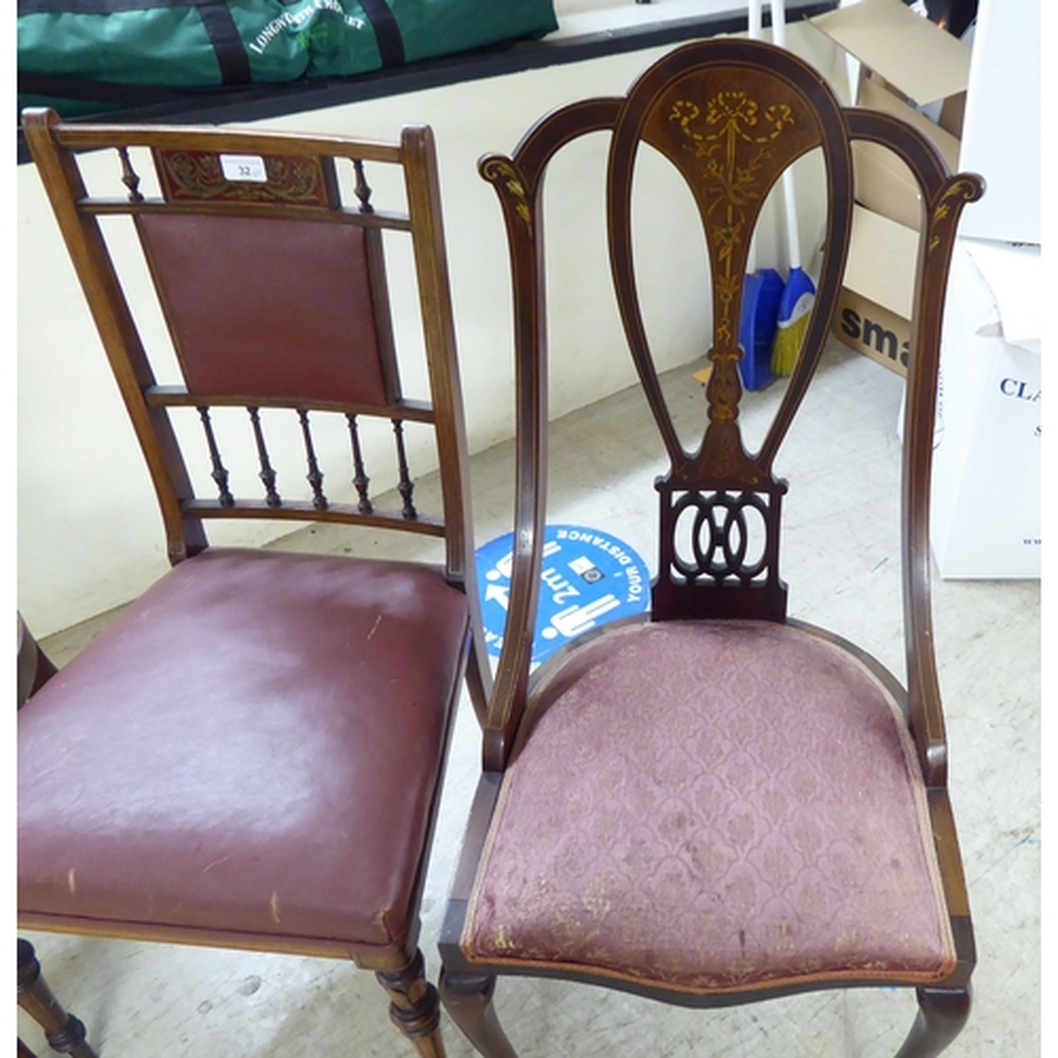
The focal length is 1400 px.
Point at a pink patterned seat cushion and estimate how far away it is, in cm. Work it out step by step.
Position in the image: (712, 822)
Opposite edges: (496, 813), (927, 826)
Span in the image = √((927 − 496)² + (826 − 813)²) = 431 px
Real span ≈ 39.0 cm
Distance from the camera = focal length × real span / span in the image = 1400 × 39.0 / 431 = 126.7 cm
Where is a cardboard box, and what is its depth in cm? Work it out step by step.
Position in the image: (989, 417)
Opposite edges: (984, 578), (993, 244)
Span in the image = √((993 − 984)² + (578 − 244)²) = 334 px
Real span ≈ 46.3 cm
Distance from the camera = focal length × real span / span in the image = 1400 × 46.3 / 334 = 194.1 cm
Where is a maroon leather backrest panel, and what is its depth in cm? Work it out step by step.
Position in the image: (267, 305)
Opposite edges: (140, 238), (381, 371)
Span in the image = √((381 − 140)² + (371 − 238)²) = 275 px
Real span ≈ 28.1 cm
Distance from the camera = focal length × real span / span in the image = 1400 × 28.1 / 275 = 143.1 cm
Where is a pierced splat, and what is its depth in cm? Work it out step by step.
Position in the image: (726, 195)
Opposite edges: (680, 51), (714, 614)
Span in the image = √((714 − 680)² + (614 − 51)²) = 564 px
Real span ≈ 52.2 cm
Distance from the camera = focal length × real span / span in the image = 1400 × 52.2 / 564 = 129.6 cm
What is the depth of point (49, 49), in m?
1.743
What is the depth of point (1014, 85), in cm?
173.1
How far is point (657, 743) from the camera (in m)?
1.327
